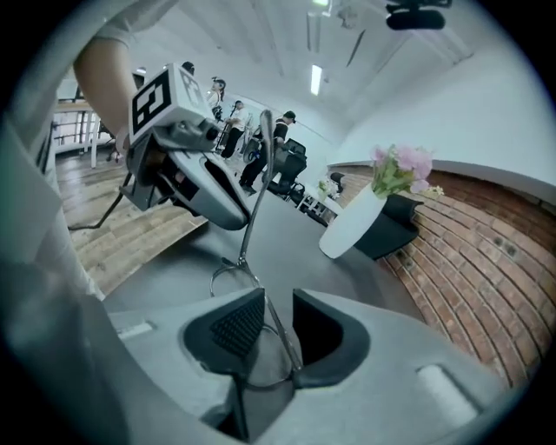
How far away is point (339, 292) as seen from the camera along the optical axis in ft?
0.71

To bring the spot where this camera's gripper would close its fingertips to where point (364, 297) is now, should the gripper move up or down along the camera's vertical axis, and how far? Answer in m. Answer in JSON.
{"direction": "down", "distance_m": 0.117}

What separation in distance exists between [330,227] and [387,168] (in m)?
0.18

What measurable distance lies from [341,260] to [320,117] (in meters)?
4.66

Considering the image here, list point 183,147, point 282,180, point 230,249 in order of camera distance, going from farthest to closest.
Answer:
point 282,180 > point 230,249 > point 183,147

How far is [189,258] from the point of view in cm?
13.0

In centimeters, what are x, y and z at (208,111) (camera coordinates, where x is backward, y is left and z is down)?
(-13.0, 9.3, -14.6)

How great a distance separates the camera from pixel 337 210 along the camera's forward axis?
122.5 cm

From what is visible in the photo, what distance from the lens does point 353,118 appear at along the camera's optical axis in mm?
3055

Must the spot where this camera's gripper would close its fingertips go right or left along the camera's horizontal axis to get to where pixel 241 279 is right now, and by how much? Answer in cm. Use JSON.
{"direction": "left", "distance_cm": 3.7}

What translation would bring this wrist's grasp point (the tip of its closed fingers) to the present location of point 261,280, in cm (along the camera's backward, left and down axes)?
(-5.6, 1.5, 2.3)

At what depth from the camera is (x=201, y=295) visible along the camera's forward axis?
10.8 cm

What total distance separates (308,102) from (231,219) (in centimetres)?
487.6

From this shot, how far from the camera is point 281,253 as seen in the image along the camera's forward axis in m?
0.23

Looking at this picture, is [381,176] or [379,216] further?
[379,216]

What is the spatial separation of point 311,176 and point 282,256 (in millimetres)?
4485

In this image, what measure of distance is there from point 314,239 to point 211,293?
0.951ft

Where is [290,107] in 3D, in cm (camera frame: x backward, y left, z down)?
(-334.3, -37.2, -360.6)

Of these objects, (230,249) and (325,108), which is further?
(325,108)

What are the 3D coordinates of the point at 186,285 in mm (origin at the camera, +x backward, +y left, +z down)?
(-106, 90, 62)

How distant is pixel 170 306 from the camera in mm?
83

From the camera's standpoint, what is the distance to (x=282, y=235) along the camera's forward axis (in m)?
0.28

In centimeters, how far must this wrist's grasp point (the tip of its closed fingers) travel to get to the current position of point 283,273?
8.9

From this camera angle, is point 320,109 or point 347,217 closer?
point 347,217

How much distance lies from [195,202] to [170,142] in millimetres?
65

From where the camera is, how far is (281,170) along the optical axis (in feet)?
6.78

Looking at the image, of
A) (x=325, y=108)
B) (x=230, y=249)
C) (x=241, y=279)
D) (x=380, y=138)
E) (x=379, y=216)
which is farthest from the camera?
(x=325, y=108)
